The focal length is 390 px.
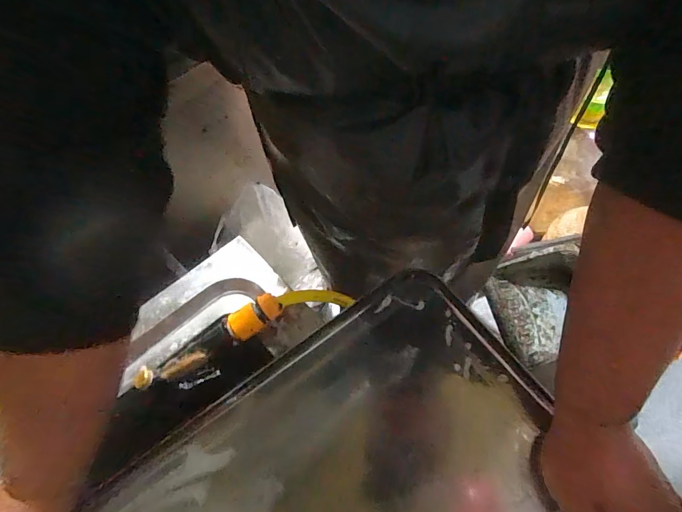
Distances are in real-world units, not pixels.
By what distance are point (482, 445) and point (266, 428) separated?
0.405 meters

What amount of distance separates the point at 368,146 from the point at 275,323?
0.817 feet

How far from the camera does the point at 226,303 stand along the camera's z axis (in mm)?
500

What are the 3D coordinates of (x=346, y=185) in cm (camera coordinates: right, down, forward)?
(0.6, -6.8, 37.7)

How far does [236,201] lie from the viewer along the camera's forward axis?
1.076 m

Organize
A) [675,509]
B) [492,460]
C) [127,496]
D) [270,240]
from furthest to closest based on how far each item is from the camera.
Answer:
[270,240]
[492,460]
[127,496]
[675,509]

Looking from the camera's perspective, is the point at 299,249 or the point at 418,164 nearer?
the point at 418,164

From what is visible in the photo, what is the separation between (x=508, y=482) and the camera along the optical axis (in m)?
0.655

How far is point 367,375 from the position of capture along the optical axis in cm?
81.5

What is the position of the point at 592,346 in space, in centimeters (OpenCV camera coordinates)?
(20.0, 7.2, 29.7)

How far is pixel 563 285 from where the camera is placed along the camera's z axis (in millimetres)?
977

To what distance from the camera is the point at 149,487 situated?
356 millimetres

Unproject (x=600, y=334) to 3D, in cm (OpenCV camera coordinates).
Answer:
(20.4, 6.1, 29.3)

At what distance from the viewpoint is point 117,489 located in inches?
14.63

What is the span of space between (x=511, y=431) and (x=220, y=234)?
2.683 ft

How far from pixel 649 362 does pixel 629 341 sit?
0.061 feet

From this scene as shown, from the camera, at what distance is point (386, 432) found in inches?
30.70

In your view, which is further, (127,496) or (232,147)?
(232,147)

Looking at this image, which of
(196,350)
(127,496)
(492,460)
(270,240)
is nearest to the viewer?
(127,496)

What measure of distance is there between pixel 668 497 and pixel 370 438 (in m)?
0.560

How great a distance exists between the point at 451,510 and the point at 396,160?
25.68 inches

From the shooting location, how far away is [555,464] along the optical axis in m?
0.299

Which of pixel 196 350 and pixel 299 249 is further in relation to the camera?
pixel 299 249
